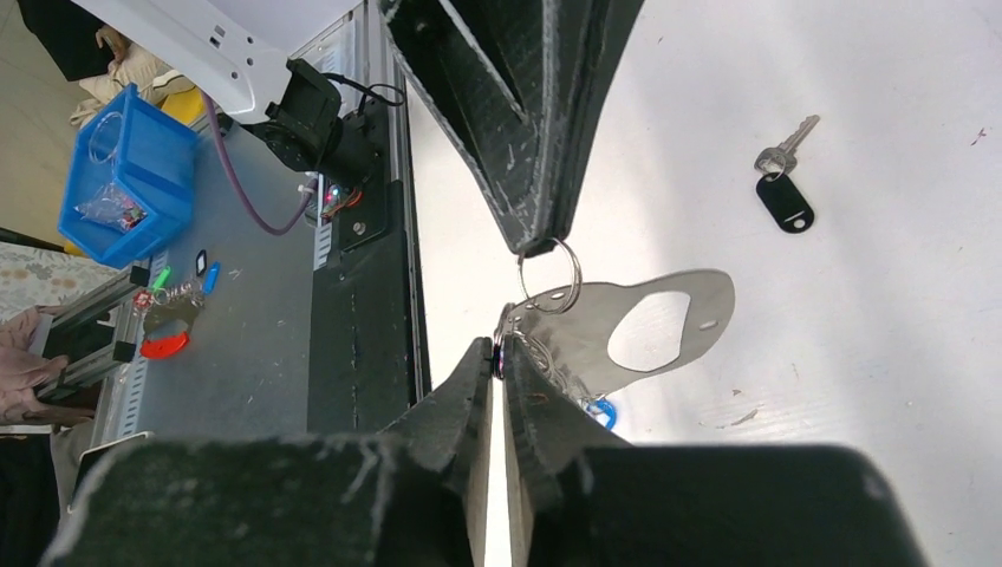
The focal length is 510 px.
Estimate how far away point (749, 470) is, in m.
0.032
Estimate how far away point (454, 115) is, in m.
0.156
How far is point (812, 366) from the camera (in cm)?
30.7
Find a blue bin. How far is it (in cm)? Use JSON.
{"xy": [148, 164], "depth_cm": 75.7}
